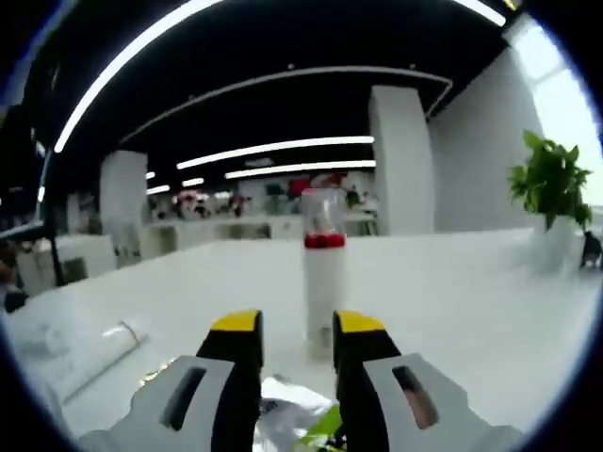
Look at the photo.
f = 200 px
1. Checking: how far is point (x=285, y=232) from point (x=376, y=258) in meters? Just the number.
1.90
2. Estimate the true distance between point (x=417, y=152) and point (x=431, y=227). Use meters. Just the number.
1.04
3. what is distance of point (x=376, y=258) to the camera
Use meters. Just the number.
0.54
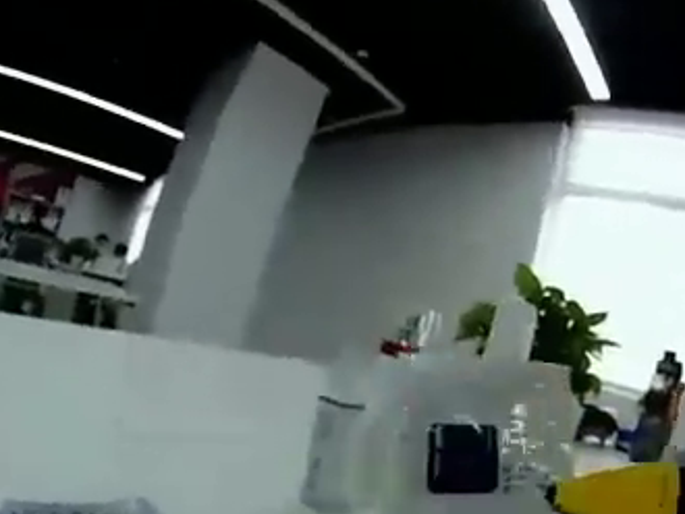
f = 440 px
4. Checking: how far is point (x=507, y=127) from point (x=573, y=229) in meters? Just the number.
0.96
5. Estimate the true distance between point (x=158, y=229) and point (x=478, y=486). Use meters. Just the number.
3.28
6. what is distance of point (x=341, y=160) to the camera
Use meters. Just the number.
3.98
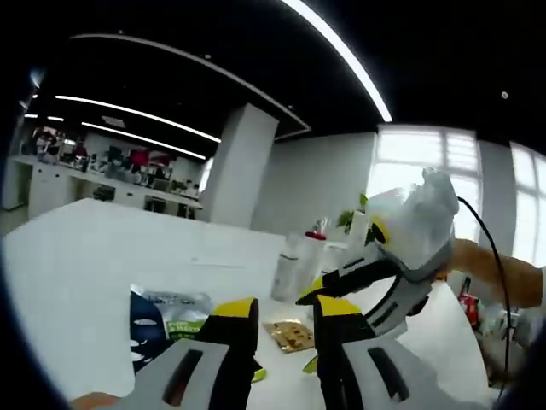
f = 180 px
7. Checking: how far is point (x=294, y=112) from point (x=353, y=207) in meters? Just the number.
1.95
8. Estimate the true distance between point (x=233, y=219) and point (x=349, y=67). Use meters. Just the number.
2.80
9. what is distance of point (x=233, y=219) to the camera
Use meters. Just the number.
3.02
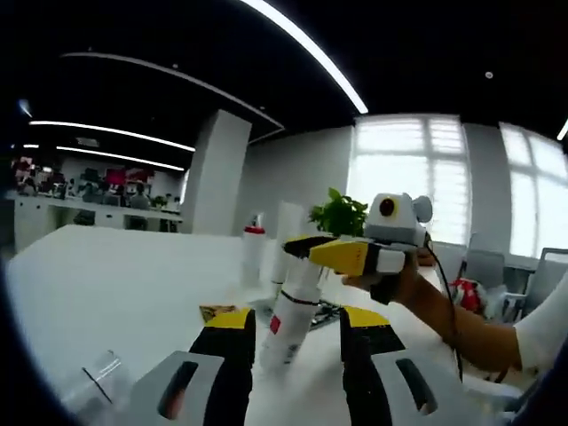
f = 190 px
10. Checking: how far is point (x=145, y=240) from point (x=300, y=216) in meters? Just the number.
0.64
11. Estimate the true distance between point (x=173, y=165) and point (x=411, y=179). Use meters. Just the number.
5.62
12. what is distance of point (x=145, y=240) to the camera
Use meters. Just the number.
0.58
